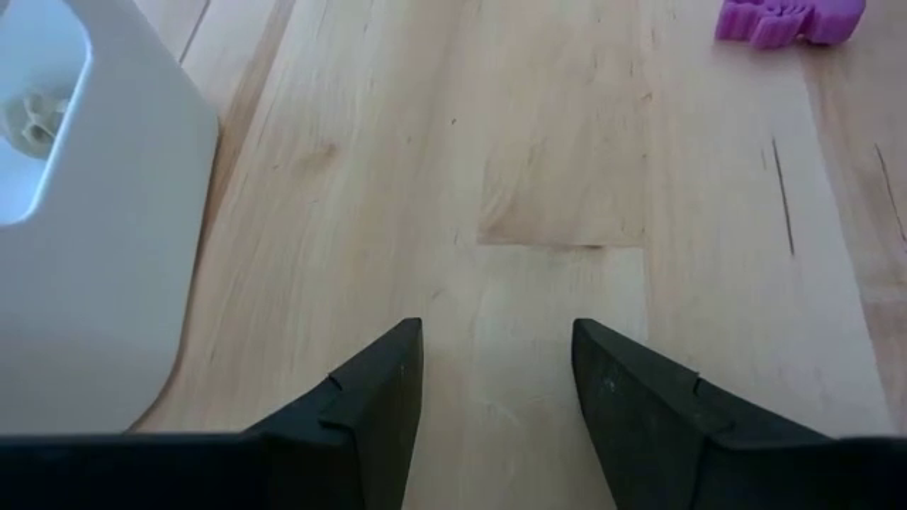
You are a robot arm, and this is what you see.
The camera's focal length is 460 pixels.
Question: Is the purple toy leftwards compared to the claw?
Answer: no

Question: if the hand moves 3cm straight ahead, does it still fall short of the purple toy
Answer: yes

